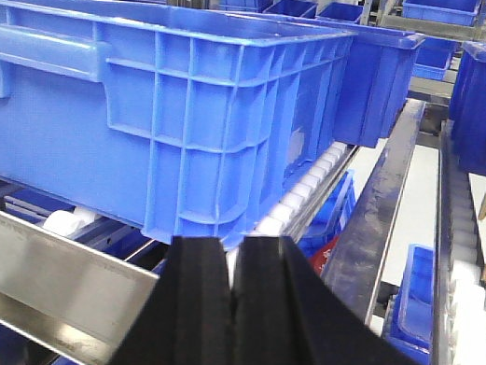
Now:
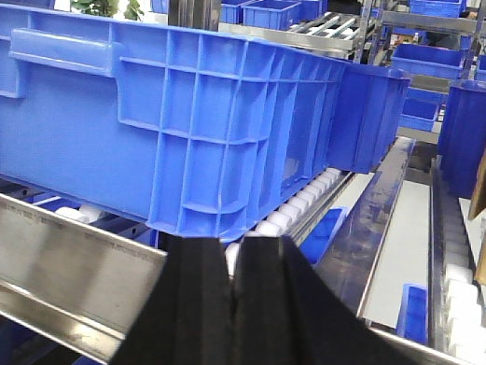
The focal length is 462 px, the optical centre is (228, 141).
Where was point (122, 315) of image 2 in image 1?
[119, 334]
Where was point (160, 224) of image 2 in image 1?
[157, 232]
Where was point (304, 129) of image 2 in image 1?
[308, 112]
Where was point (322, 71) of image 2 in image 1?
[327, 50]
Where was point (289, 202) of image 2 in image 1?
[292, 189]
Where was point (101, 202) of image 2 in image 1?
[95, 205]
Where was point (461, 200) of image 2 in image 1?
[471, 176]
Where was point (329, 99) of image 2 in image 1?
[335, 75]
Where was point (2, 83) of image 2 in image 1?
out of view
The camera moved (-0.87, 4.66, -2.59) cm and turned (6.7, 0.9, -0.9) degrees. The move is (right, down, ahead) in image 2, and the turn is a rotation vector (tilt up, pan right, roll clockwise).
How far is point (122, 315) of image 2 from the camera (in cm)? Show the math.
Match in image 1: (119, 334)
Lens distortion: small
Corrected for the turn = (119, 334) rotated by (-6.7, -0.9, 0.9) degrees = (101, 400)
Disparity in y = 400 − 315 = 85 px
Pixels from centre = 400 − 141 = 259 px
Depth = (focal length × move down − pixels from centre × move ahead) / disparity = (462 × 4.66 − 259 × (-2.59)) / 85 = (2152.92 − (-670.81)) / 85 = 2823.73 / 85 = 33.2 cm
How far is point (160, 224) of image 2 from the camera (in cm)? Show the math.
Match in image 1: (157, 232)
Lens distortion: small
Corrected for the turn = (157, 232) rotated by (-6.7, -0.9, 0.9) degrees = (145, 289)
Disparity in y = 289 − 224 = 65 px
Pixels from centre = 289 − 141 = 148 px
Depth = (focal length × move down − pixels from centre × move ahead) / disparity = (462 × 4.66 − 148 × (-2.59)) / 65 = (2152.92 − (-383.32)) / 65 = 2536.24 / 65 = 39.0 cm
